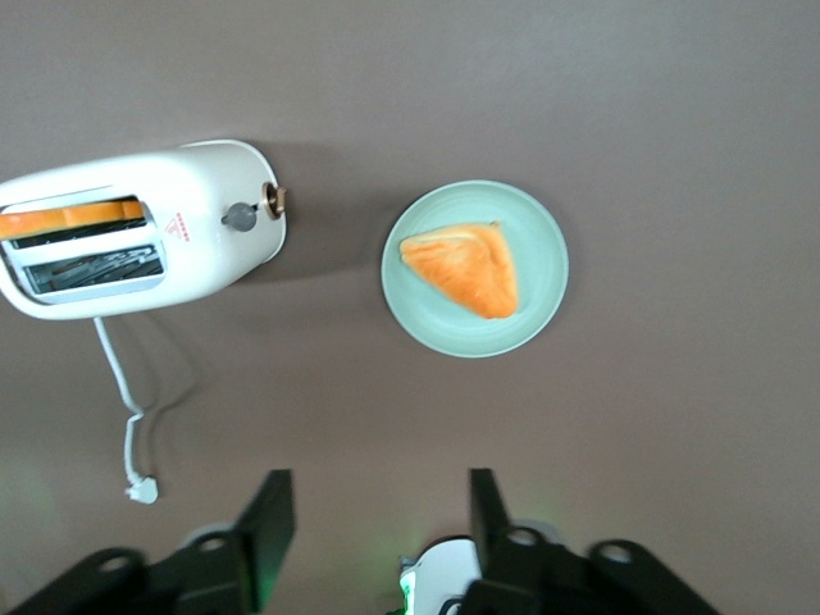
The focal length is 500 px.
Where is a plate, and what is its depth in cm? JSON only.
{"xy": [437, 320], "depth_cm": 57.6}
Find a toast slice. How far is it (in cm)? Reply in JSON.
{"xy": [463, 259], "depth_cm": 51.3}
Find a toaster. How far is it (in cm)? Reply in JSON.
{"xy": [203, 204], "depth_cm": 39.7}
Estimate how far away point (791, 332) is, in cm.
55.0
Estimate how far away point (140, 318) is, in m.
0.617
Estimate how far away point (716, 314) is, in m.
0.550
